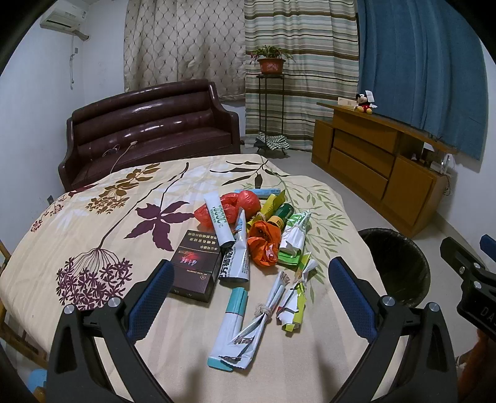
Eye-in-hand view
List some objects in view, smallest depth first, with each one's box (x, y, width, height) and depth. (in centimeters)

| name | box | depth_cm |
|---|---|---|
| white toothpaste tube | [207, 287, 41, 85] | 15.7 |
| white toothpaste tube | [219, 209, 31, 73] | 20.3 |
| dark brown box | [171, 230, 51, 72] | 20.6 |
| white toothpaste tube | [204, 192, 31, 56] | 22.2 |
| orange plastic wrapper | [247, 220, 34, 46] | 22.4 |
| green cylindrical battery | [268, 203, 26, 28] | 27.1 |
| red plastic bag | [236, 190, 25, 30] | 28.0 |
| orange plastic wrapper | [194, 190, 67, 38] | 28.3 |
| white toothpaste tube | [234, 188, 47, 11] | 34.0 |
| black trash bin | [359, 228, 72, 80] | 36.9 |
| wooden cabinet | [312, 104, 144, 133] | 119.4 |
| potted plant | [250, 45, 44, 29] | 146.3 |
| brown leather sofa | [59, 79, 181, 112] | 189.0 |

